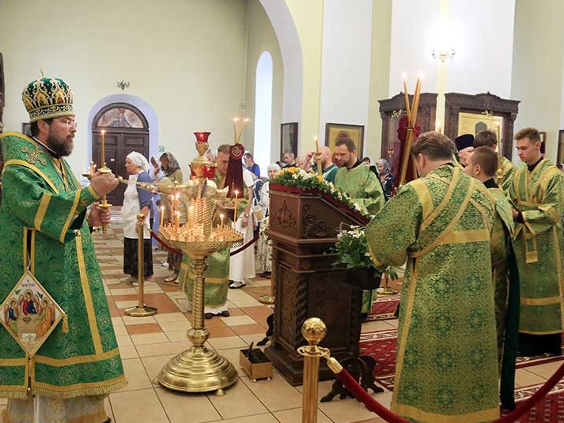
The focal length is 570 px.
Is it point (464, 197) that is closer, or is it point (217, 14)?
point (464, 197)

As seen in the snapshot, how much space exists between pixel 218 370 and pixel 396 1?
990 centimetres

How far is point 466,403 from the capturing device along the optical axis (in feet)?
9.14

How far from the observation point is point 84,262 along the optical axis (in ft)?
10.9

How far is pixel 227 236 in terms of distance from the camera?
13.4 feet

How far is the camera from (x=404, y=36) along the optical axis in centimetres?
1169

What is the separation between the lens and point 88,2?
57.8 ft

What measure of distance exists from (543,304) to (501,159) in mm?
1513

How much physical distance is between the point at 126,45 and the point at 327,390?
1622 centimetres

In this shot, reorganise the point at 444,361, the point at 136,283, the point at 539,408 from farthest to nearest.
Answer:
the point at 136,283 > the point at 539,408 > the point at 444,361

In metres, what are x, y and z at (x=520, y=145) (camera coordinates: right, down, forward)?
(2.13, -0.59, 5.10)

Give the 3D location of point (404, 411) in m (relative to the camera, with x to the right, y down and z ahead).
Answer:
(0.61, 0.99, 2.81)

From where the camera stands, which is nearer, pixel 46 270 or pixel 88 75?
pixel 46 270

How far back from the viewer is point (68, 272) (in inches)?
128

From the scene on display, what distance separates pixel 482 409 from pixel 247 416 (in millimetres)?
1587

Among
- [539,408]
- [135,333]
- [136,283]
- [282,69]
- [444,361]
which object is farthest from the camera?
[282,69]

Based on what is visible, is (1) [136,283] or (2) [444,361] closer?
(2) [444,361]

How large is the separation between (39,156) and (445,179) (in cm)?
225

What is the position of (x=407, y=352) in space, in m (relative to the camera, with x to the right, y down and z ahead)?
(0.63, 0.70, 2.82)

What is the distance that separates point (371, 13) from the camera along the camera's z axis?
45.2 feet

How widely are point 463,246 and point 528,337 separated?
293 cm

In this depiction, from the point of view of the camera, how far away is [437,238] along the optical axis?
2774mm

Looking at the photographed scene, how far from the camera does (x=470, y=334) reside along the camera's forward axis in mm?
2787
